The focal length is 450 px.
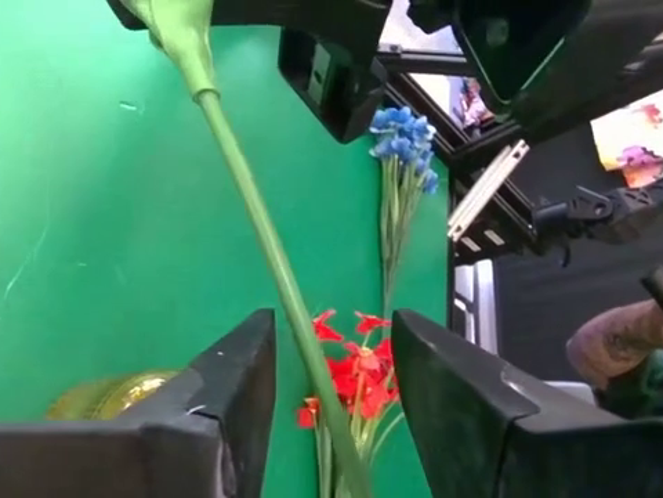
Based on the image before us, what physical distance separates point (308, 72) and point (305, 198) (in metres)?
0.21

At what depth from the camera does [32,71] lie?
26.5 centimetres

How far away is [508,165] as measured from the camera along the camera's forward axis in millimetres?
607

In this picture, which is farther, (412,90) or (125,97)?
(412,90)

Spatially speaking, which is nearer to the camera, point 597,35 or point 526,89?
point 597,35

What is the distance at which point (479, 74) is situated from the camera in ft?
0.56

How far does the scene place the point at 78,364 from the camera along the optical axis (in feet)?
0.79

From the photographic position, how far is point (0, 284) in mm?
224

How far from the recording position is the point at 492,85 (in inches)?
6.62

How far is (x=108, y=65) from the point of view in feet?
1.00

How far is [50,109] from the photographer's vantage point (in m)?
0.27

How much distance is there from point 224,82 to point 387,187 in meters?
0.22

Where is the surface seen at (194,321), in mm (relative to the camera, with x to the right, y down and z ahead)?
(-96, 50, 303)

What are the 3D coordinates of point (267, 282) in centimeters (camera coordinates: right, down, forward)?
(-5.3, 2.7, 36.0)

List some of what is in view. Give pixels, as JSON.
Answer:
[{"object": "stem", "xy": [264, 235]}]

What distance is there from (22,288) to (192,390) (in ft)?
0.74

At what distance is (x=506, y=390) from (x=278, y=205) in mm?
337

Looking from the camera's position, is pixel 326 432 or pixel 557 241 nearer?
pixel 326 432
